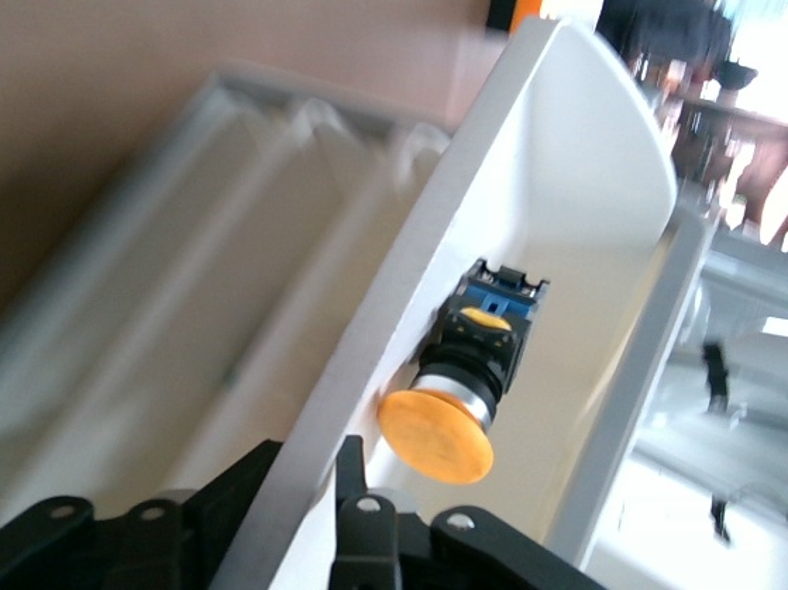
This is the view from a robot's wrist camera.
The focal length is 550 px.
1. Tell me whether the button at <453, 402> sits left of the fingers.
no
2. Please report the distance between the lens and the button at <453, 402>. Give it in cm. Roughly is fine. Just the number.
17
